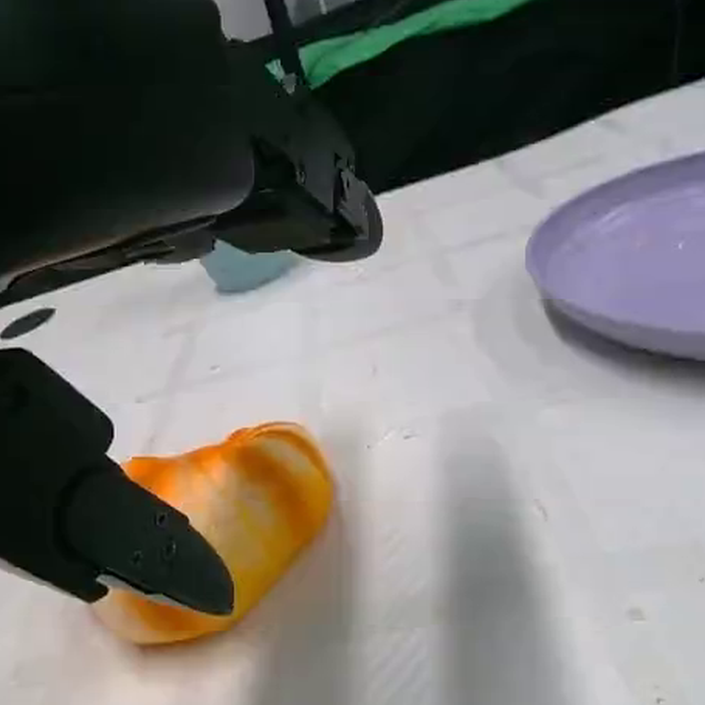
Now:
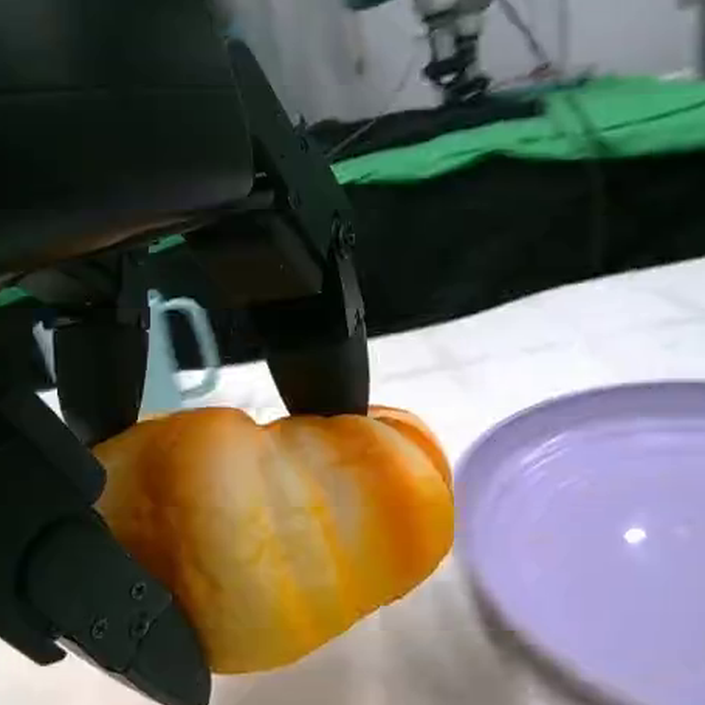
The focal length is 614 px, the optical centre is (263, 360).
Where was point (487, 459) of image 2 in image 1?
[558, 225]
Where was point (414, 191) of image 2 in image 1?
[479, 35]
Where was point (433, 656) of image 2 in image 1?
[519, 357]
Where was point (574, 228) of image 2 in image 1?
[649, 51]
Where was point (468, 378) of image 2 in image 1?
[541, 187]
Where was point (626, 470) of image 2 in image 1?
[683, 222]
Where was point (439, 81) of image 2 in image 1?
out of view
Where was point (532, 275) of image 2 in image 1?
[605, 107]
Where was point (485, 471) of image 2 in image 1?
[557, 235]
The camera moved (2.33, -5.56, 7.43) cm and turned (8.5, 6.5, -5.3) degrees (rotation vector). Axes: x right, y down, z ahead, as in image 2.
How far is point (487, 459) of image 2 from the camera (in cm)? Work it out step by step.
Match in image 1: (558, 225)
Lens distortion: small
Without the rotation = (558, 225) rotated by (-8.5, -6.5, 5.3) degrees = (478, 345)
Parallax in y = 345 − 459 = -114 px
Pixels from centre = 345 − 360 = -15 px
Depth = (focal length × move down − pixels from centre × move ahead) ÷ parallax = (614 × (-5.56) − (-15) × 7.43) ÷ (-114) = (-3413.84 − (-111.45)) ÷ (-114) = -3302.39 ÷ (-114) = 29.0 cm
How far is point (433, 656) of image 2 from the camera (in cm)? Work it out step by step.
Match in image 1: (519, 357)
Lens distortion: small
Without the rotation = (519, 357) rotated by (-8.5, -6.5, 5.3) degrees = (438, 467)
Parallax in y = 467 − 656 = -189 px
Pixels from centre = 467 − 360 = 107 px
Depth = (focal length × move down − pixels from centre × move ahead) ÷ parallax = (614 × (-5.56) − 107 × 7.43) ÷ (-189) = (-3413.84 − 795.01) ÷ (-189) = -4208.85 ÷ (-189) = 22.3 cm
